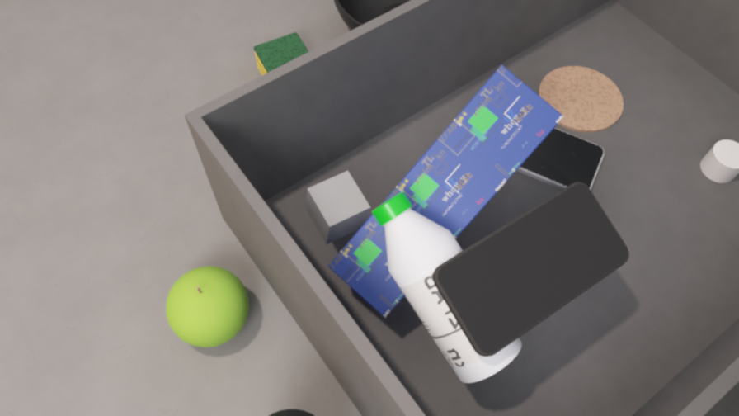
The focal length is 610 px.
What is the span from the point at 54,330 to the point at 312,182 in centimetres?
28.7

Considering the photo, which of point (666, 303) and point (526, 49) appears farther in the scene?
point (526, 49)

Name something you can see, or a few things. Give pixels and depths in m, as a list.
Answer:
- cube [336,206]: 0.515 m
- phone [529,268]: 0.465 m
- box [454,177]: 0.510 m
- cylinder [722,162]: 0.650 m

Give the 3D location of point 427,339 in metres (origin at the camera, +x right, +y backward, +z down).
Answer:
(0.055, -0.574, 0.124)

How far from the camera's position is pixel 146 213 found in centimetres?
63.8

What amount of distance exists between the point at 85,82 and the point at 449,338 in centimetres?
53.8

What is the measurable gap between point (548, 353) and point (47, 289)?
19.12 inches

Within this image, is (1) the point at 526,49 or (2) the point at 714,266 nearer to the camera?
(2) the point at 714,266

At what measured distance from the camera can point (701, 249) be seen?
629mm

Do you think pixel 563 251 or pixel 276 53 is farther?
pixel 276 53

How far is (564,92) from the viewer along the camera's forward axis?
2.386 ft

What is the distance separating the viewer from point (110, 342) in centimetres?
56.8

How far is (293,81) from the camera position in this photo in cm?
52.9

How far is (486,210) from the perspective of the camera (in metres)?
0.646

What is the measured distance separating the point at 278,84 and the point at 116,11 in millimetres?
395

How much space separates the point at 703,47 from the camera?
2.440ft

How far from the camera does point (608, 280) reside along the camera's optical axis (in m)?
0.609

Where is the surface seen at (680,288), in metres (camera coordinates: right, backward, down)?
(0.310, -0.607, 0.080)
